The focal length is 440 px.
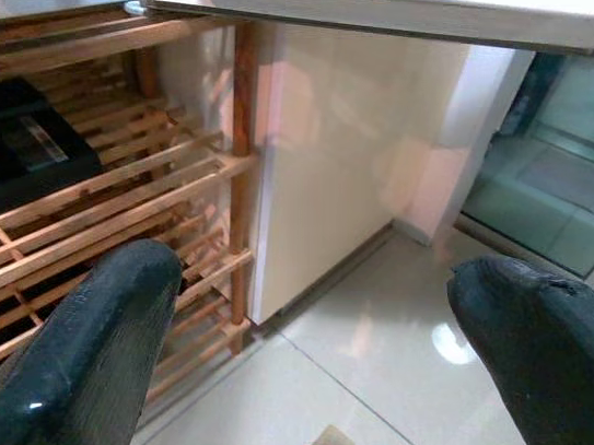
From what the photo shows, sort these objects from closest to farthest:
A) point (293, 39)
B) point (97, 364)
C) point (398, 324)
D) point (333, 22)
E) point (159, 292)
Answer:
point (97, 364), point (159, 292), point (333, 22), point (293, 39), point (398, 324)

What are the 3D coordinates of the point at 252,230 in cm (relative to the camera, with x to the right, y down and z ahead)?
(-7.3, 1.3, 71.5)

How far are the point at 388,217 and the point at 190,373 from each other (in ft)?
1.845

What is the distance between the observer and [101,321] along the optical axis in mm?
65

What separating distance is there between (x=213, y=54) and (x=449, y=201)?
72.4cm

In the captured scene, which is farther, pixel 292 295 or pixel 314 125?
pixel 292 295

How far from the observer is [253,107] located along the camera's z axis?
57.3 cm

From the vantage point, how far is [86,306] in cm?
6.7

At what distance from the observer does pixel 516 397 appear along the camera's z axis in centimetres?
8.4

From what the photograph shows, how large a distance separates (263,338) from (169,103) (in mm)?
494

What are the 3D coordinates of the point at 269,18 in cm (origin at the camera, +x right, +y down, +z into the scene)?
(-2.4, -17.6, 38.3)

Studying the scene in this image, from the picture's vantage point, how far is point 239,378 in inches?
33.33

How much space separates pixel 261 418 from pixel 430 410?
32.8 centimetres

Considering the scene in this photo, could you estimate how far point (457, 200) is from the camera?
1.127 meters

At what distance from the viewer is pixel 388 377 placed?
890mm

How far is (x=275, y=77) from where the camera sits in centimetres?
53.4

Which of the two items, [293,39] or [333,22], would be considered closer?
[333,22]

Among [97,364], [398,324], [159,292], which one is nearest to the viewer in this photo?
[97,364]

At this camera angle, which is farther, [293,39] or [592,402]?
[293,39]

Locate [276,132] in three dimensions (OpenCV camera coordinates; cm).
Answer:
(-2.8, -11.8, 58.6)

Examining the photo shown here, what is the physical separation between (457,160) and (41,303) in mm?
871

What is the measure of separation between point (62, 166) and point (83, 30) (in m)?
0.171

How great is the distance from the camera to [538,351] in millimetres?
76
